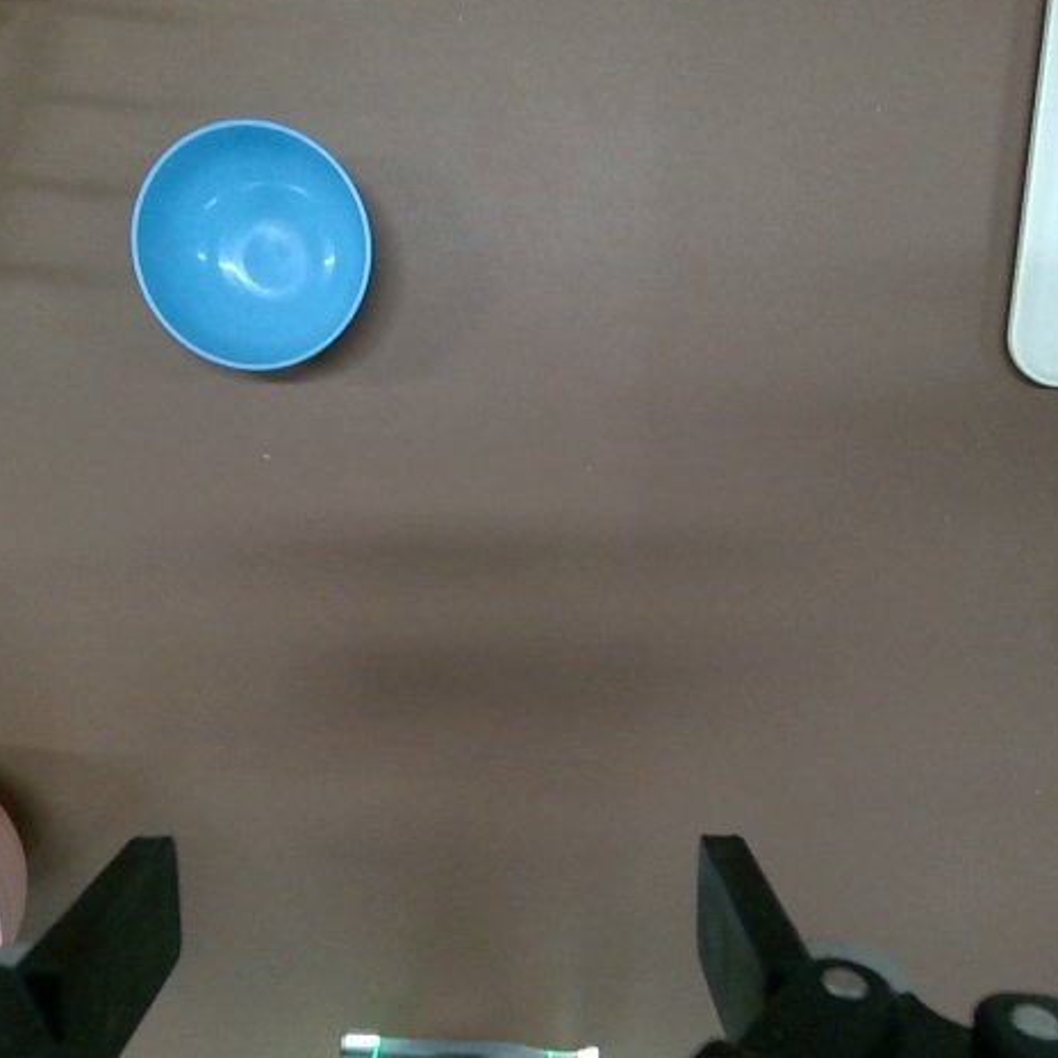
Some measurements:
<question>Mirror this picture across its horizontal midline: is the blue bowl at (249, 228) now right or left of centre?
[a] right
[b] left</question>
<answer>b</answer>
<question>After spinning the image a half circle, would the blue bowl at (249, 228) lie left or right of centre?
[a] right
[b] left</question>
<answer>a</answer>
